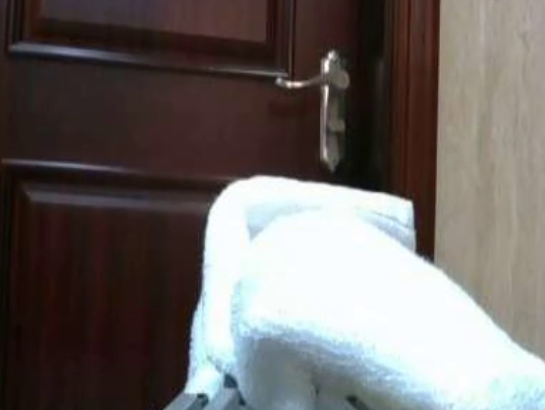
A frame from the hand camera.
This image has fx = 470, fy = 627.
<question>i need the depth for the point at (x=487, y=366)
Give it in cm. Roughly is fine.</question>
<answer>The point at (x=487, y=366) sits about 16 cm away.</answer>
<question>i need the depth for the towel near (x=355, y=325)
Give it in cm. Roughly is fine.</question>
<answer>The camera is 16 cm from the towel near (x=355, y=325).</answer>
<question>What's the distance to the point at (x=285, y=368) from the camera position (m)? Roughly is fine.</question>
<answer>Maybe 0.16 m.</answer>
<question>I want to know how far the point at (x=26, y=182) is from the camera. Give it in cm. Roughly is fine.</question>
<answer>69 cm, roughly.</answer>
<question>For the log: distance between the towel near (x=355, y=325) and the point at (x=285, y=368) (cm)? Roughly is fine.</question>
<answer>About 3 cm apart.</answer>
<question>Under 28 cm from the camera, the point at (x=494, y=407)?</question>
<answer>Yes.</answer>
